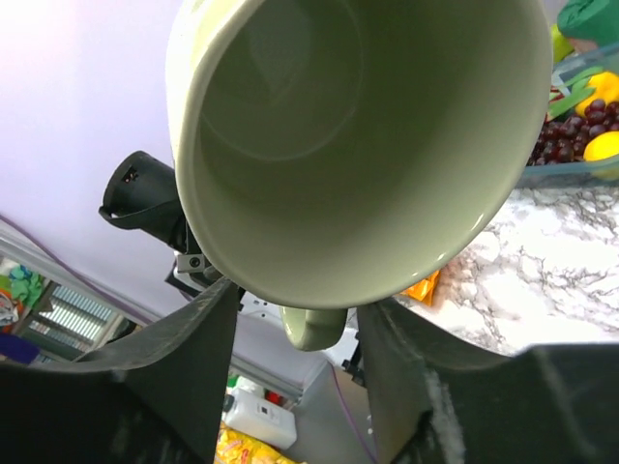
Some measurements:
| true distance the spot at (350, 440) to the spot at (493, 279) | 0.39 m |
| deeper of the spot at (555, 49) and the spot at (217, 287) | The spot at (555, 49) |
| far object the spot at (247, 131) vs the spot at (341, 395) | The spot at (341, 395) |
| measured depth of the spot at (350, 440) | 0.70 m |
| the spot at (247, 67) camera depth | 0.14 m |
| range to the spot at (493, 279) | 0.65 m |
